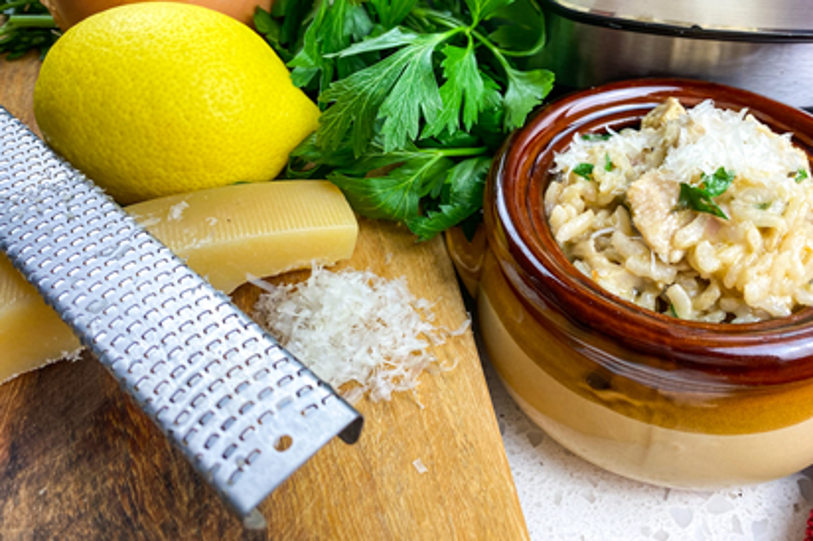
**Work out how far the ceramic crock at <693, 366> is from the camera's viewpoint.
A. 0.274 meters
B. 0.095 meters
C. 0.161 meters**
A

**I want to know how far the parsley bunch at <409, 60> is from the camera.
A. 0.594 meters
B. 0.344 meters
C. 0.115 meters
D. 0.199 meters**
B

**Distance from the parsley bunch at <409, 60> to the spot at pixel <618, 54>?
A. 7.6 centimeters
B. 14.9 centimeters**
A

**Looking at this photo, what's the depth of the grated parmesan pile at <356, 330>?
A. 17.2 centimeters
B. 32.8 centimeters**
B

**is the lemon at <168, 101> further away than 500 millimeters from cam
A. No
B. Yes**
A

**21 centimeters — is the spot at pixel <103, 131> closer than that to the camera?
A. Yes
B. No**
B

